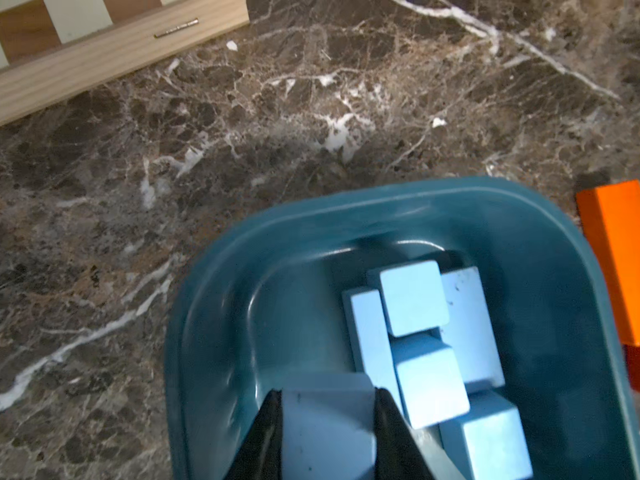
In order to be centred horizontally, the narrow light blue block at x=482, y=437 would have to be shifted to the left.
In the image, the teal tray at x=257, y=317 is, relative to the narrow light blue block at x=482, y=437, on the left.
Left/right direction to push the teal tray at x=257, y=317 to the blue brick at x=410, y=284: right.
Sliding the narrow light blue block at x=482, y=437 over to the teal tray at x=257, y=317 would move it in the image in this vertical direction: up.
Looking at the image, the narrow light blue block at x=482, y=437 is positioned relative to the blue brick at x=410, y=284 in this vertical direction: down.
